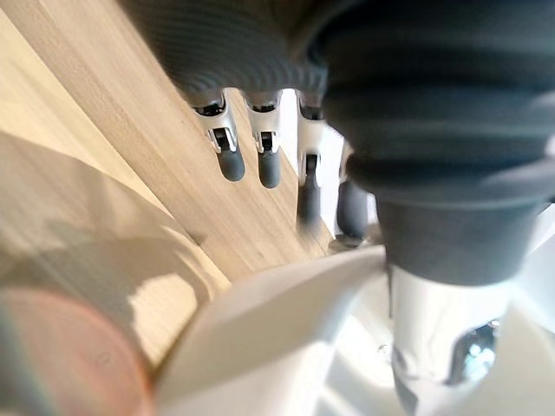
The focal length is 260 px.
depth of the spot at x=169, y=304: 10 cm.
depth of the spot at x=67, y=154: 7 cm.
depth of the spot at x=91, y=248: 7 cm.
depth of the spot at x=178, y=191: 13 cm.
